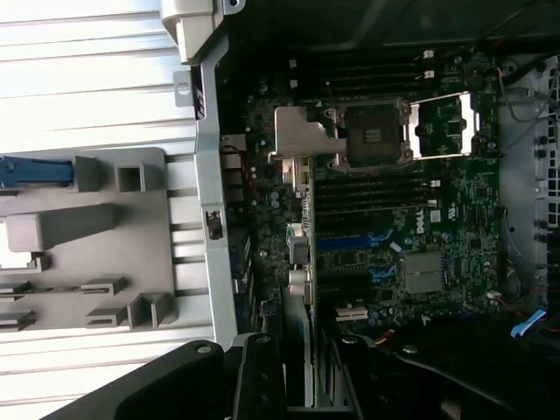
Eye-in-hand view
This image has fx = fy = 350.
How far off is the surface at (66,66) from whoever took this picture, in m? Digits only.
0.383

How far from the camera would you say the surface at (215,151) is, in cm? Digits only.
23.0

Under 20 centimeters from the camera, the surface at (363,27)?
No.

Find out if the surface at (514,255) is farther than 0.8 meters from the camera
No.

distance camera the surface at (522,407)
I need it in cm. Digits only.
7.2

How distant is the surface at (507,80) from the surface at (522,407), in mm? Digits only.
428

